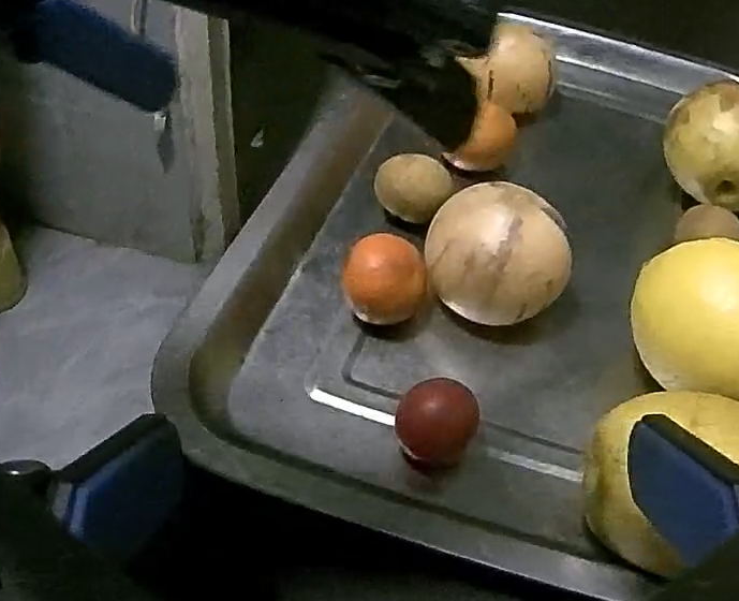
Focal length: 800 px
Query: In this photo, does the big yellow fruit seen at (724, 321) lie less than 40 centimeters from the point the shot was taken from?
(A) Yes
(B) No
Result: (A) Yes
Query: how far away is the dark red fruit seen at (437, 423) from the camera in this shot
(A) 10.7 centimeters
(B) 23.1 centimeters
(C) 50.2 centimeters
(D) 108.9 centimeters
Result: (B) 23.1 centimeters
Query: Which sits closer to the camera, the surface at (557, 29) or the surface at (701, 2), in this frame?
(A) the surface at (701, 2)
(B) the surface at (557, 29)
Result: (B) the surface at (557, 29)
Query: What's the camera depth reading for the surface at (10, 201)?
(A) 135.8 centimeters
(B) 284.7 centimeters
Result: (A) 135.8 centimeters
